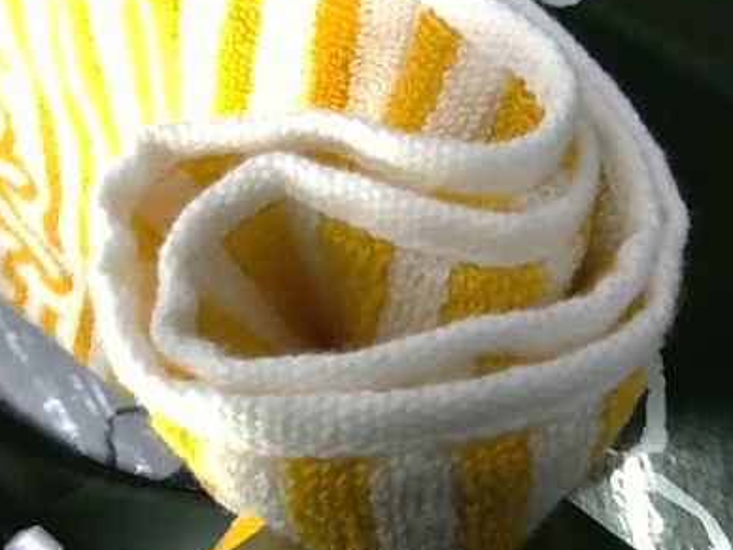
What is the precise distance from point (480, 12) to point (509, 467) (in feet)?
0.166

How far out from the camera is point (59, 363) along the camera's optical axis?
440 millimetres

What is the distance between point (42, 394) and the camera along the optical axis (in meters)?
0.531

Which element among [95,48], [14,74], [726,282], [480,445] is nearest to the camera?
[480,445]

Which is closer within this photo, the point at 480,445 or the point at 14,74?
the point at 480,445

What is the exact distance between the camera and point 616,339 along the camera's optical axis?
0.075 meters

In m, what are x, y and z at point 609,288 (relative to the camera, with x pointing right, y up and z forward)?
(0.026, -0.001, 0.077)

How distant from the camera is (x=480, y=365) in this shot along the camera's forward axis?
2.90 inches

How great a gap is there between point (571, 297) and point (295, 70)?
5.2 centimetres

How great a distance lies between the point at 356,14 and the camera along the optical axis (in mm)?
97

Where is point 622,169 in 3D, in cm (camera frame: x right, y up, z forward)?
(2.9, 1.2, 8.3)

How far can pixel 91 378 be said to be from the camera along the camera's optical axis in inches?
15.95

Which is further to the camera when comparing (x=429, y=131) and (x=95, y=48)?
(x=95, y=48)

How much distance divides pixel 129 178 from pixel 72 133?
9.7 centimetres

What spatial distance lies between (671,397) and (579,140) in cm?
5.3

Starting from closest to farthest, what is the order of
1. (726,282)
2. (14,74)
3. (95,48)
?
(726,282), (95,48), (14,74)

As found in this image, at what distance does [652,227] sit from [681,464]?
0.192ft

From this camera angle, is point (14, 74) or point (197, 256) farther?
point (14, 74)

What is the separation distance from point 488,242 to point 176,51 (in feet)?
0.256

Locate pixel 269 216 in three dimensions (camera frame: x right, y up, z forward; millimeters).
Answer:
(-11, 6, 85)

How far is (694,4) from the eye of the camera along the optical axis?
85 millimetres

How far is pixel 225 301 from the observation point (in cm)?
8.4

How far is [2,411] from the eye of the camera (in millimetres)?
262
